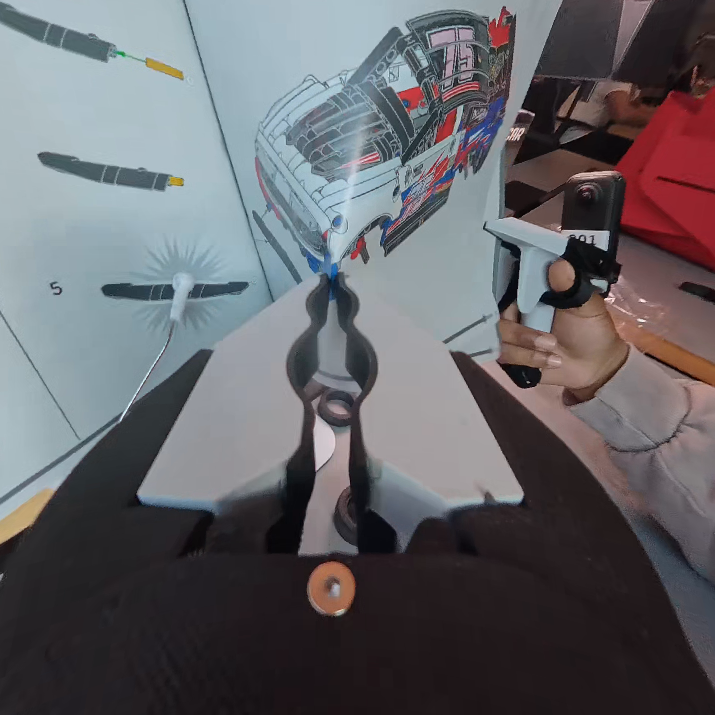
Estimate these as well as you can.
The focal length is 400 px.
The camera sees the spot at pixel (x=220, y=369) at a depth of 4 inches.
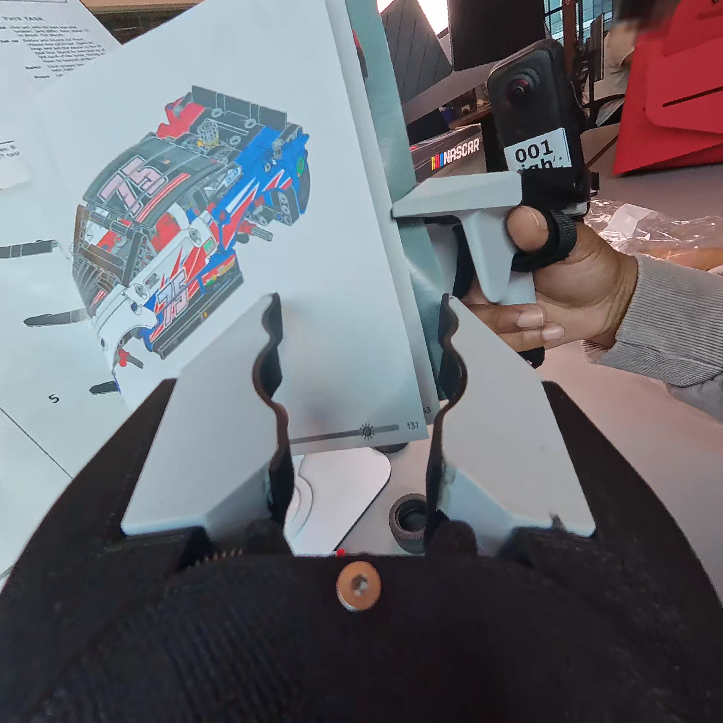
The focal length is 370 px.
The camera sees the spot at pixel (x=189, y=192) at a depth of 6 inches.
